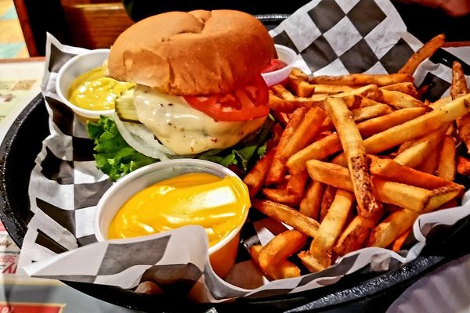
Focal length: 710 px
| the cheese sauce cup at pixel [177, 206] grip opening (centimeters) | 6.3 |
| the seasoned fry at pixel [336, 145] end-to-end length (centimeters) | 7.9 |
| longest side of the french fry at pixel [380, 186] (centimeters) | 7.5 |
